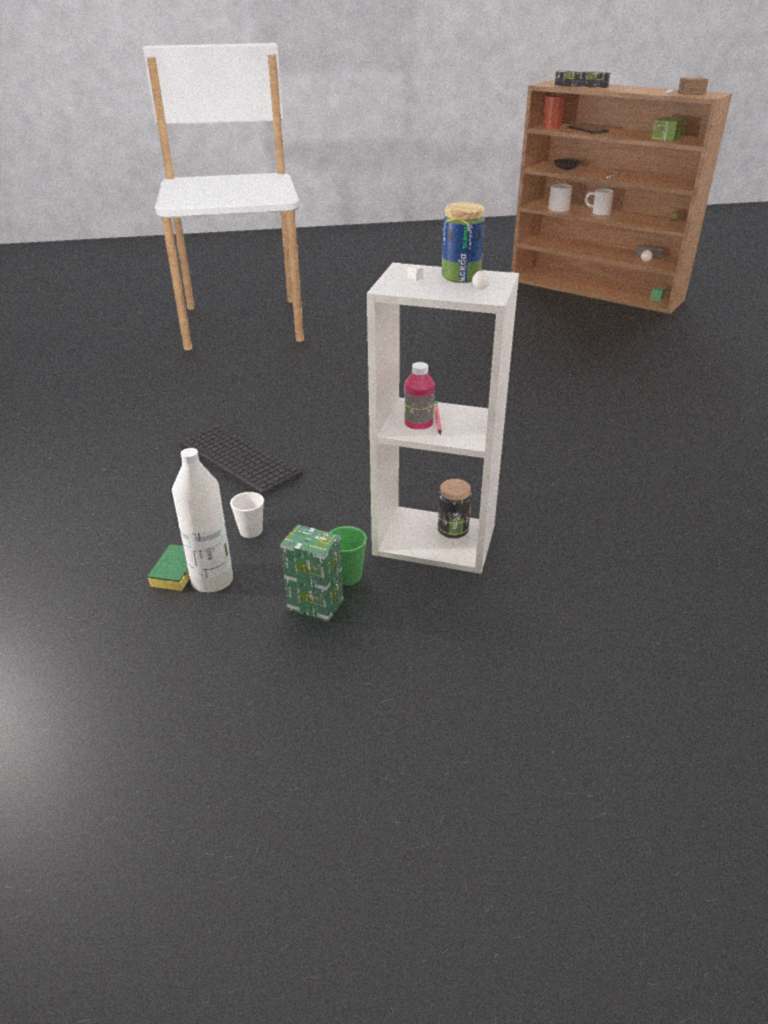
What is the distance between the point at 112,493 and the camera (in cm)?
187.3

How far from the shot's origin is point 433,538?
169.5 cm

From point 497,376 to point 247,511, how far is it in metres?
0.640

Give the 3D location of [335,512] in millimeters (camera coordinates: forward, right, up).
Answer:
(1802, -115, -1)

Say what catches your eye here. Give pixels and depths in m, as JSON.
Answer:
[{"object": "jar", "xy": [462, 241], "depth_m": 1.320}, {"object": "sponge", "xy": [170, 569], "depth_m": 1.588}]

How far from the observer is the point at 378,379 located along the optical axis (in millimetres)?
1440

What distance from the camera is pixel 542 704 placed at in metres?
1.330

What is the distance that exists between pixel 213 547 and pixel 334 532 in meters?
0.247

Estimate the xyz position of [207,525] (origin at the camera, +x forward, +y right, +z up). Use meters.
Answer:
(1.481, -0.344, -0.026)

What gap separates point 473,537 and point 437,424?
12.14 inches

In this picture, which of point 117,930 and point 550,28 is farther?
point 550,28

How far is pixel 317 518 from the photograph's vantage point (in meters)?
1.783

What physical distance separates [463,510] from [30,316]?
2032 millimetres

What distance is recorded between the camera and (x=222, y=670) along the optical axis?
1.399m

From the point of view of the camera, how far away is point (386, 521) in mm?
1695

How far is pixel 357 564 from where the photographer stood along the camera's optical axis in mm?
1559

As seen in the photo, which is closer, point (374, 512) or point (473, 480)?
point (374, 512)

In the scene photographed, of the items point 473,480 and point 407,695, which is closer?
point 407,695
